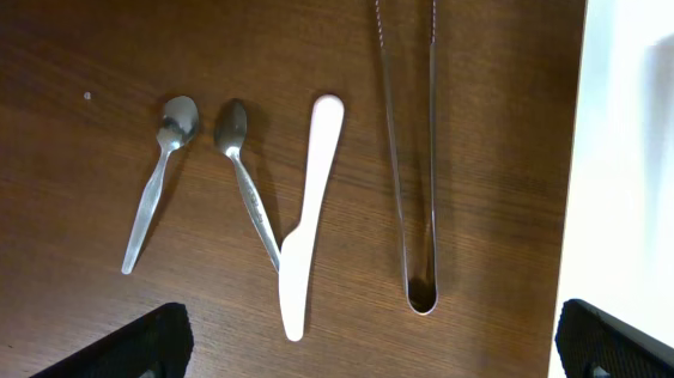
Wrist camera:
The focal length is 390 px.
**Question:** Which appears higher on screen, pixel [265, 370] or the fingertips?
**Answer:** The fingertips are higher in the image.

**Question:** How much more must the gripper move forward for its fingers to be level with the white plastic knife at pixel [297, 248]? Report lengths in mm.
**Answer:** Roughly 158 mm ahead of the tips.

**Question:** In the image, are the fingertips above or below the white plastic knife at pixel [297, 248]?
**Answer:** The fingertips appear below the white plastic knife at pixel [297, 248] in the image.

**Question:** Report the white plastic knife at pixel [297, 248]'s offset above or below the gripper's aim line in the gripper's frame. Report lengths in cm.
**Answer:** Shift 9.0 cm down.

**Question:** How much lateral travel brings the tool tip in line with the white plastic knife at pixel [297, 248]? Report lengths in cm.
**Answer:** 5.6 cm left or so.

